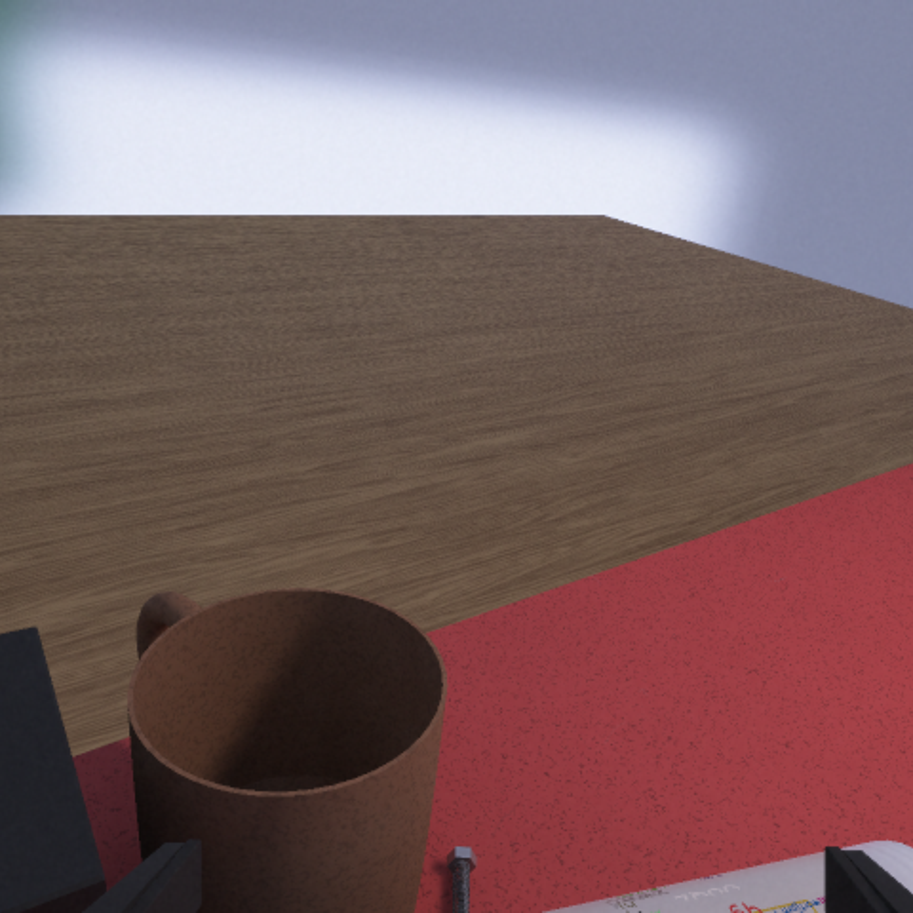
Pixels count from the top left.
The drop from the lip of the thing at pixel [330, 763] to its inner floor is 72 mm.
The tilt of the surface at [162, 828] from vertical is 0 degrees.
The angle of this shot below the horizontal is 25 degrees.
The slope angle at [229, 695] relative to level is 89 degrees.
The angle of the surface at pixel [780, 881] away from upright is 64 degrees.
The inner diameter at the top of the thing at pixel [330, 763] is 76 mm.
